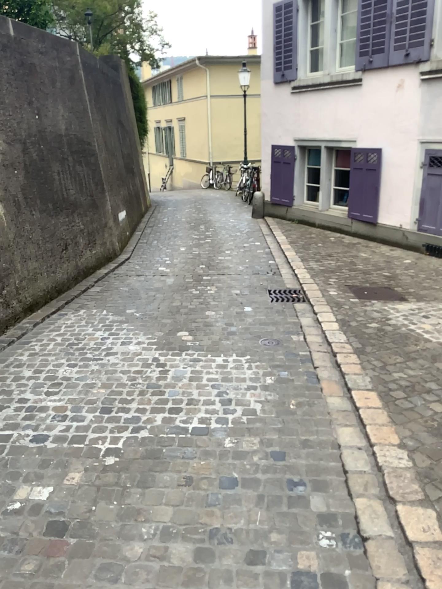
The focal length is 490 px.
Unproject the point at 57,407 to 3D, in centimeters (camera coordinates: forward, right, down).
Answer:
(292, -97, 71)

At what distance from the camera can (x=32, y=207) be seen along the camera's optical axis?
4.66 m

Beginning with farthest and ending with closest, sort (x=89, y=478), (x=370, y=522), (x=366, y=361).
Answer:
(x=366, y=361) → (x=89, y=478) → (x=370, y=522)

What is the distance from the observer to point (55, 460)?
2424 millimetres

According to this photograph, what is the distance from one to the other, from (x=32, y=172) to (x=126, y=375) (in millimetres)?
2499

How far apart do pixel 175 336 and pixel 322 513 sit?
7.08 feet

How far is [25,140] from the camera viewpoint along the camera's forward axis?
4625 millimetres

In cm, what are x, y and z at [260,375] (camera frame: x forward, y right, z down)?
(335, 28, 60)

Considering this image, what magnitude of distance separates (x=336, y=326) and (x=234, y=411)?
158 centimetres

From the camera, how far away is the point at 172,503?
214 cm

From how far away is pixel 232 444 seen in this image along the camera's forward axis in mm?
2568

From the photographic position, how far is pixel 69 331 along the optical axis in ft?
13.5

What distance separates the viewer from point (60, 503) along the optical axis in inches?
83.7

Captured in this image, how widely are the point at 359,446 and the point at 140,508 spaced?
1.15 m

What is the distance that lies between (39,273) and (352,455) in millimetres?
3453

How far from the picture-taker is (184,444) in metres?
2.56

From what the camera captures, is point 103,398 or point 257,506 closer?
point 257,506

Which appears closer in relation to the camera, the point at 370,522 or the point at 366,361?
the point at 370,522

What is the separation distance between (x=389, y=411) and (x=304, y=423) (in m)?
0.51

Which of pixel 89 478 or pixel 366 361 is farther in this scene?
pixel 366 361

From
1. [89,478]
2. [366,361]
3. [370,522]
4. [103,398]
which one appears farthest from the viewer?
[366,361]

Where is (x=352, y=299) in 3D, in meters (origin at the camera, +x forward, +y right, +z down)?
(4.91, 1.33, 0.11)

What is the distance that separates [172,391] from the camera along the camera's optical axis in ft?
10.2
